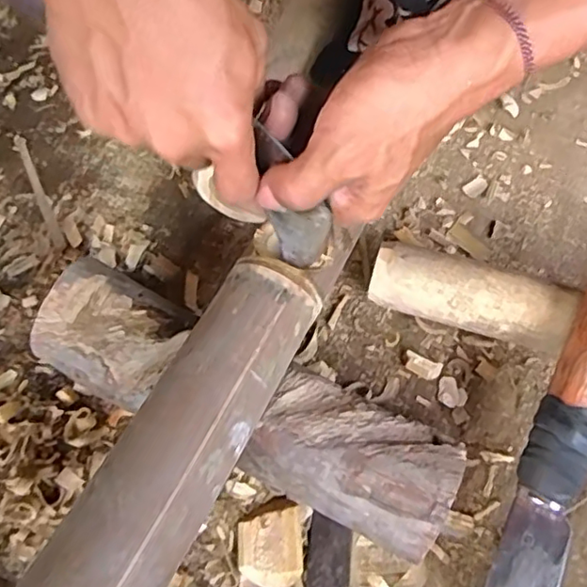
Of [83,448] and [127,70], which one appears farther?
[83,448]

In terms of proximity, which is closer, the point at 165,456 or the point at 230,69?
the point at 230,69

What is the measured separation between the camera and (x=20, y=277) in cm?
45.3

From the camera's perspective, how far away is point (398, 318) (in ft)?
1.409

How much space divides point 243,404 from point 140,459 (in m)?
0.056

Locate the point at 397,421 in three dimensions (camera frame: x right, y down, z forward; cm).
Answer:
(6.2, 7.6, 35.2)

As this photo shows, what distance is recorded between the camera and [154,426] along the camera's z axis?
28.6cm

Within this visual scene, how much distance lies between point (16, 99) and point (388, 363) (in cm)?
39.1

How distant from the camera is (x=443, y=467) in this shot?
32.6cm

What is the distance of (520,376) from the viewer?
408 mm

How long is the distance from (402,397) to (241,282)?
0.144 m

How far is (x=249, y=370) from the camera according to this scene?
310 millimetres

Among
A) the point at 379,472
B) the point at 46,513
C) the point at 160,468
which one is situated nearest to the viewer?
the point at 160,468

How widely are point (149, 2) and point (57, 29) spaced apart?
43 mm

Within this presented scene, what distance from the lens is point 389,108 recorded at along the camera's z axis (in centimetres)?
25.3

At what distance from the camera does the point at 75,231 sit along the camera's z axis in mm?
468

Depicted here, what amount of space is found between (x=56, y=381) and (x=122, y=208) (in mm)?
144

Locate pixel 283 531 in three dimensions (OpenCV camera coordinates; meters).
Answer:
(-0.006, 0.144, 0.359)

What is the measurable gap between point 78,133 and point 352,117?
33.2 centimetres

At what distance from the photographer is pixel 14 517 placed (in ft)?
1.197

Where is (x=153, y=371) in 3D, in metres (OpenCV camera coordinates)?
(-0.084, 0.047, 0.364)

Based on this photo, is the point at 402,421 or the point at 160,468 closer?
the point at 160,468

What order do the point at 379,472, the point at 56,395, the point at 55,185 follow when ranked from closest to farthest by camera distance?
the point at 379,472 → the point at 56,395 → the point at 55,185
